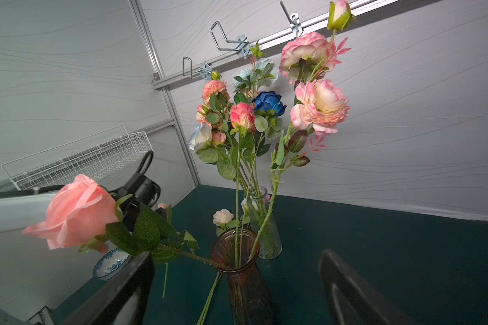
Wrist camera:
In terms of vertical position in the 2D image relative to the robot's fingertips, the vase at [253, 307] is further down.
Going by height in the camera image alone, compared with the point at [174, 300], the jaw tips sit higher.
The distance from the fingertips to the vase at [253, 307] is 35.8 centimetres.
